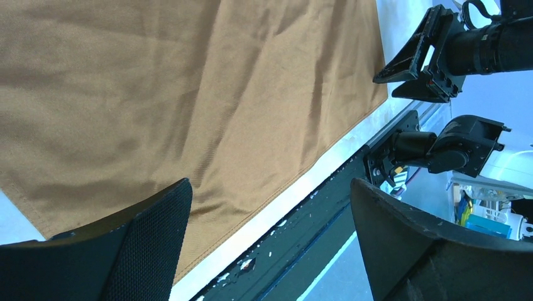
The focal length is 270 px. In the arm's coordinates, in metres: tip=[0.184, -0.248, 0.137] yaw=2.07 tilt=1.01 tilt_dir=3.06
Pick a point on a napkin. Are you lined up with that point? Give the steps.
Napkin: pixel (189, 82)
Going straight down, the gripper lands at: (180, 163)
Error right in the image: about 0.009 m
Error up in the image: about 0.073 m
Image right, in the arm's axes = (cos(yaw), sin(yaw)) = (cos(2.07), sin(2.07)) = (-0.479, 0.878)
Image up, in the arm's axes = (-sin(yaw), cos(yaw)) = (-0.878, -0.479)
Move = error right * image right + error up * image up = 0.009 * (-0.479, 0.878) + 0.073 * (-0.878, -0.479) = (-0.068, -0.027) m
New position = tip + move = (0.184, -0.248) + (-0.068, -0.027) = (0.116, -0.275) m
Distance to move = sqrt((-0.068)^2 + (-0.027)^2) = 0.073 m
Lined up (within 0.02 m)? 0.073 >= 0.02, so no
